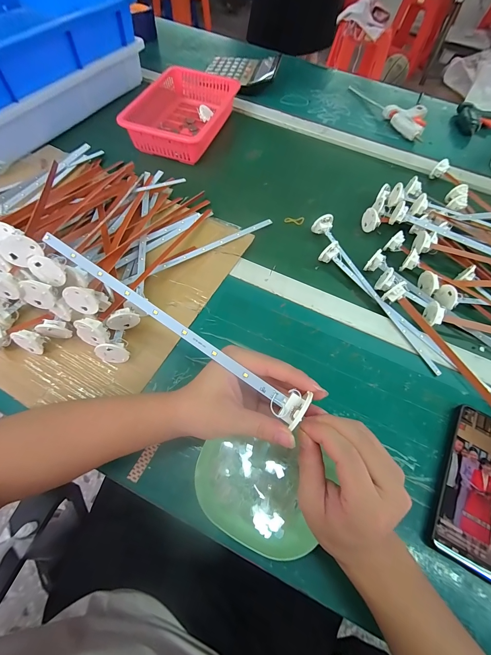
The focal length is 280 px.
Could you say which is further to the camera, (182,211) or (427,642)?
(182,211)

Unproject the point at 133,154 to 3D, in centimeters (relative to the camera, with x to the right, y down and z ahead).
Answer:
(-22.8, -35.1, 57.7)

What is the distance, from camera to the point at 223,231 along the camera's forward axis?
0.480 meters

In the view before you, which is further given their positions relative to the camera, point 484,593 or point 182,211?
point 182,211

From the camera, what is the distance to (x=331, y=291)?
445mm

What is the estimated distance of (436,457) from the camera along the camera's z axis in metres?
0.333

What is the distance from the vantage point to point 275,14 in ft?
4.671

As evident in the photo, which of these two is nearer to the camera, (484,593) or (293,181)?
(484,593)

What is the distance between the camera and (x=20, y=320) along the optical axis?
15.01 inches

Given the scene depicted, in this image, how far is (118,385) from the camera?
0.352 metres

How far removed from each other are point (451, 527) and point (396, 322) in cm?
24.4

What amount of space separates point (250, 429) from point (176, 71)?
0.793 m

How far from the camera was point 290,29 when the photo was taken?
56.15 inches

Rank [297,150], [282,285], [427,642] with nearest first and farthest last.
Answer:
[427,642] → [282,285] → [297,150]

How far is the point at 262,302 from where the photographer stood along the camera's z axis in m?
0.416

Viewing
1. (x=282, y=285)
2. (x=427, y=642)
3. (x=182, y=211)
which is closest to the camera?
(x=427, y=642)

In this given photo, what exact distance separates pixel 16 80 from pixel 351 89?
30.07 inches

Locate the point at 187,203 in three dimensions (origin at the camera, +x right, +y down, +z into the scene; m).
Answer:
(-0.101, -0.214, 0.489)

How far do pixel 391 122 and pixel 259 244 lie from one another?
0.503 meters

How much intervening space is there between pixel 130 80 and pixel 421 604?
999mm

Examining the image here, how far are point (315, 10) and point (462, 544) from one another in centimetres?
214.2

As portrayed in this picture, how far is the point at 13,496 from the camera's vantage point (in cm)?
26.5

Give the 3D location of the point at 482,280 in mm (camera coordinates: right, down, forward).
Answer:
(370, -74, 443)
